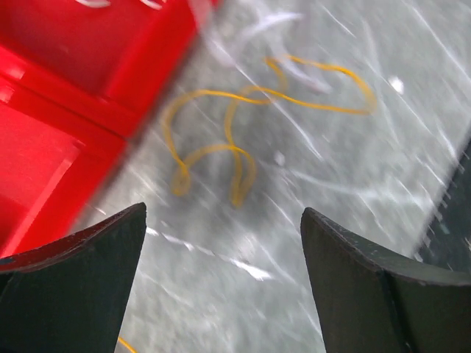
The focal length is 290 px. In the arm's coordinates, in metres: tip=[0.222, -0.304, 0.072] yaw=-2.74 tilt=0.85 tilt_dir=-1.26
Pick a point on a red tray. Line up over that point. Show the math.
Red tray: at (84, 70)
Where the gripper would land: (218, 199)
Gap right in the image ≈ -0.091 m
Gap up in the image ≈ 0.088 m
Image right, in the arm's axes = (cos(yaw), sin(yaw)) = (cos(-2.74), sin(-2.74)) = (-0.920, -0.391)
Image up, in the arm's axes = (-sin(yaw), cos(yaw)) = (0.391, -0.920)
Move = gap right × image right + gap up × image up = -0.091 × (-0.920, -0.391) + 0.088 × (0.391, -0.920) = (0.118, -0.045) m
Target = tip + move = (0.222, -0.304) + (0.118, -0.045) = (0.340, -0.349) m
Distance to move = √(0.118² + (-0.045)²) = 0.126 m
Lined up before the move (within 0.02 m)? 0.126 ≥ 0.02, so no
